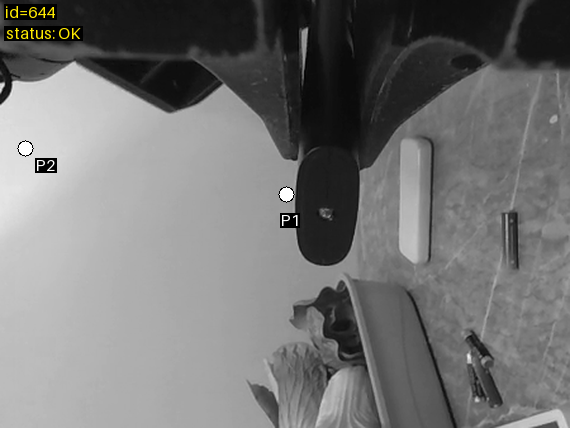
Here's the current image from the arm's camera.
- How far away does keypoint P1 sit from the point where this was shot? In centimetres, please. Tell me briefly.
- Measured from the camera, keypoint P1 is 85.0 centimetres away.
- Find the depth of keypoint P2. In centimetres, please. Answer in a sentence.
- The camera's distance to keypoint P2 comes out to 80.7 centimetres.
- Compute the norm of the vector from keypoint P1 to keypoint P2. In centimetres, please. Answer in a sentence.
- Going straight from keypoint P1 to keypoint P2 covers 42.9 centimetres.
